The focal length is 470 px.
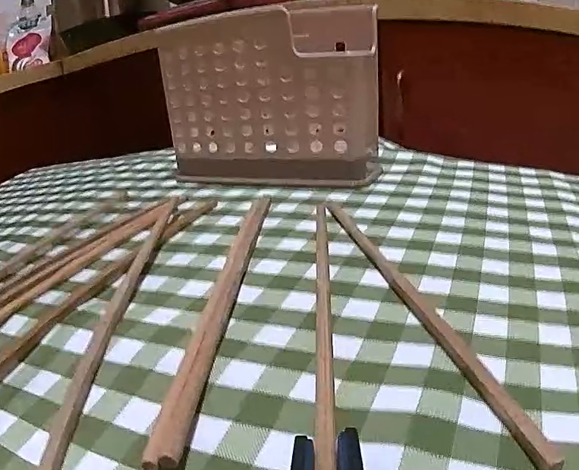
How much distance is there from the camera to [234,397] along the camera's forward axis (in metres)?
0.155

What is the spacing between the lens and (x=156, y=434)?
0.132m

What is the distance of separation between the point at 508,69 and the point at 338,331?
57.1 cm

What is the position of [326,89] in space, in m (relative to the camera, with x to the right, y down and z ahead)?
(0.026, -0.109, 0.334)

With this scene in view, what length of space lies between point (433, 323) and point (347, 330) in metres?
0.035

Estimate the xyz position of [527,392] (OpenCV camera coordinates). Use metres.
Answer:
(0.084, 0.052, 0.141)

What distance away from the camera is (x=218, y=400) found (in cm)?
15.5

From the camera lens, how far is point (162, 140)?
912 mm

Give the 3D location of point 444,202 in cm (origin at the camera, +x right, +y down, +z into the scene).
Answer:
(10.8, -2.5, 31.7)

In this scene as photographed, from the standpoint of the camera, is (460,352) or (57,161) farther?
(57,161)

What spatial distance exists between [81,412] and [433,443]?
5.04 inches

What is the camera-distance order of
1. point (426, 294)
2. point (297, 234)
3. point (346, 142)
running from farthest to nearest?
point (346, 142)
point (297, 234)
point (426, 294)

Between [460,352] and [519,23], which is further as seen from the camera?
[519,23]

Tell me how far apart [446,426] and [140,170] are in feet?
1.465

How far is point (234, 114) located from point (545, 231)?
24.9 cm

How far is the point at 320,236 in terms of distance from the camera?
0.272 metres

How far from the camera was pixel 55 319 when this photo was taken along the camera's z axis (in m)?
0.215

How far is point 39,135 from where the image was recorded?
933mm

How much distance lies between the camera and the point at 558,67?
55.3cm

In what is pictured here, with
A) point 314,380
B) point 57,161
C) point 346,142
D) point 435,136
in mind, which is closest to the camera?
point 314,380

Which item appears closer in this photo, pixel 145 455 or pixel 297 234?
pixel 145 455

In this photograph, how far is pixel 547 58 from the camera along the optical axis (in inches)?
21.87

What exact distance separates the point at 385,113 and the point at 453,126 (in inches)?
4.15
